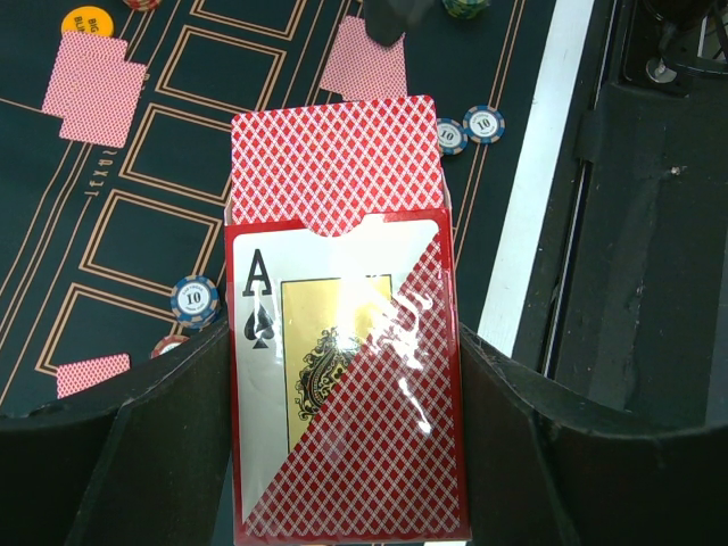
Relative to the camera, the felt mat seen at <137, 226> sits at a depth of 40cm.
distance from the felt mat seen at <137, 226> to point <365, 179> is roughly 34cm
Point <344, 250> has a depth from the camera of 13cm.
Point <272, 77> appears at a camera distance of 43cm.
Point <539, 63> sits 45cm from the camera.
